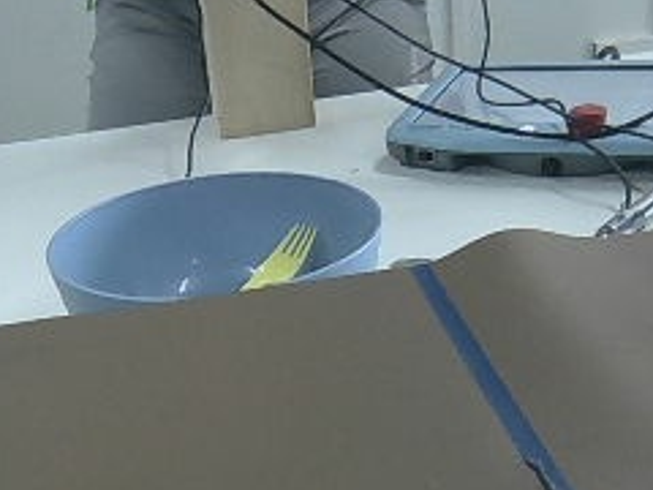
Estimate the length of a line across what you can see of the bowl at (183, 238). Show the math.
True size ≈ 19.6 cm
Edges: (47, 259), (378, 210)
Apparent size = √((378 − 47)² + (259 − 210)²) = 335 px
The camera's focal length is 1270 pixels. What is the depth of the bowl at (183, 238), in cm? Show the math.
Distance from the camera = focal length × true size / apparent size = 1270 × 19.6 / 335 = 74.3 cm
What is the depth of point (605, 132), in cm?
98.6
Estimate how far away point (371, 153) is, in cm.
109.9
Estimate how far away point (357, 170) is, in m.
1.072
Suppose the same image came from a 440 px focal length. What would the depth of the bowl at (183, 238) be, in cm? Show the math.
Distance from the camera = focal length × true size / apparent size = 440 × 19.6 / 335 = 25.7 cm
